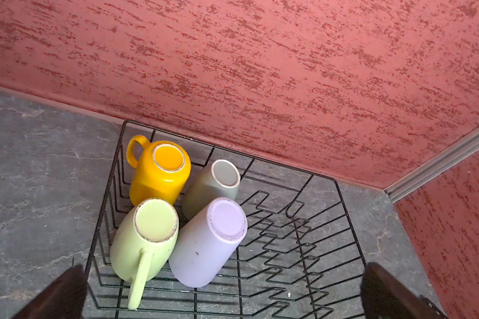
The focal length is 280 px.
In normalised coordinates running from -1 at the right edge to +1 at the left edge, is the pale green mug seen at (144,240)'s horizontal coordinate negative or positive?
positive
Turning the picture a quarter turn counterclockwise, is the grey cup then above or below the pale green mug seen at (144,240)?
above
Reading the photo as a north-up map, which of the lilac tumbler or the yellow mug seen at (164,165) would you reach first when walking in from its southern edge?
the lilac tumbler
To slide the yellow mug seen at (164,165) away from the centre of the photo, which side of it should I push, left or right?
right
